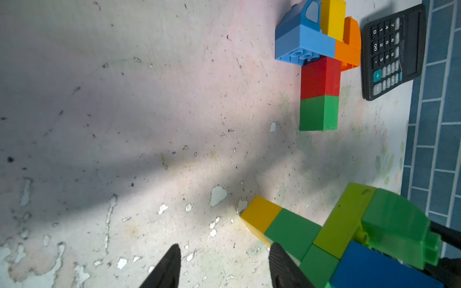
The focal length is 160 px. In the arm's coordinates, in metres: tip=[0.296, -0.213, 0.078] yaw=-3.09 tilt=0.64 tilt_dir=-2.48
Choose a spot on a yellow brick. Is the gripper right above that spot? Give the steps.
Yellow brick: pixel (333, 23)
Where the gripper would land: (188, 205)
Offset right in the image: about 0.156 m
Offset up in the image: about 0.173 m
Image right, in the arm's axes = (cos(yaw), sin(yaw)) = (cos(-3.09), sin(-3.09)) = (-0.999, -0.052)
Image up, in the arm's axes = (-sin(yaw), cos(yaw)) = (0.052, -0.999)
Move = offset right * image right + offset up * image up = 0.156 * (-0.999, -0.052) + 0.173 * (0.052, -0.999) = (-0.147, -0.181) m
Goal = tip + move = (0.296, -0.213) + (-0.147, -0.181) = (0.149, -0.394) m
Length of the move = sqrt((-0.147)^2 + (-0.181)^2) = 0.233 m
Lined up (within 0.02 m)? 0.233 >= 0.02, so no
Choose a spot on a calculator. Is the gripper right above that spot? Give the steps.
Calculator: pixel (392, 35)
Where the gripper would land: (188, 205)
Offset right in the image: about 0.355 m
Offset up in the image: about 0.216 m
Image right, in the arm's axes = (cos(yaw), sin(yaw)) = (cos(-3.09), sin(-3.09)) = (-0.999, -0.052)
Image up, in the arm's axes = (-sin(yaw), cos(yaw)) = (0.052, -0.999)
Move = offset right * image right + offset up * image up = 0.355 * (-0.999, -0.052) + 0.216 * (0.052, -0.999) = (-0.343, -0.234) m
Goal = tip + move = (0.296, -0.213) + (-0.343, -0.234) = (-0.047, -0.447) m
Length of the move = sqrt((-0.343)^2 + (-0.234)^2) = 0.415 m
Lined up (within 0.02 m)? 0.415 >= 0.02, so no
